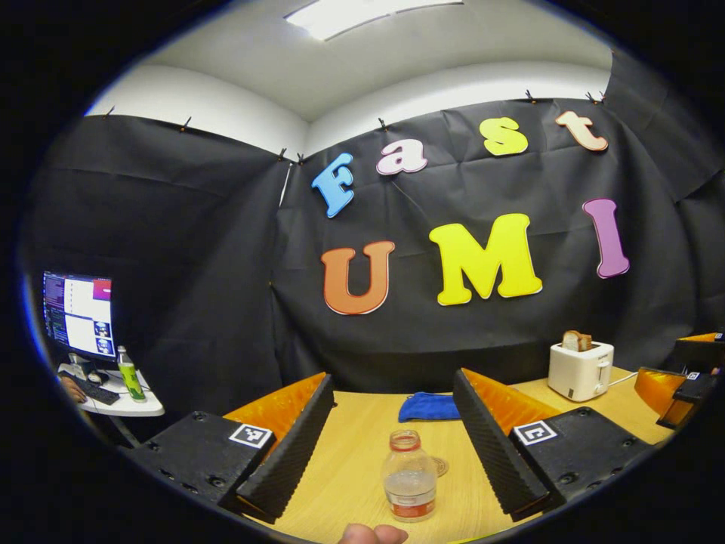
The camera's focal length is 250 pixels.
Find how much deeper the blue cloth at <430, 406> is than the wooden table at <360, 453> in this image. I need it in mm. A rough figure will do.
159 mm
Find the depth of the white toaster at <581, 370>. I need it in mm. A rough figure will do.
327 mm
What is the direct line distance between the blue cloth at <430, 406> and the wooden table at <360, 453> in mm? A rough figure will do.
246 mm
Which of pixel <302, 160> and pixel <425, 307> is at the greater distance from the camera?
Pixel <302, 160>
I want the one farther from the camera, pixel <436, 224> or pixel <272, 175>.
Pixel <272, 175>
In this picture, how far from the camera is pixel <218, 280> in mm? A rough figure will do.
772 mm
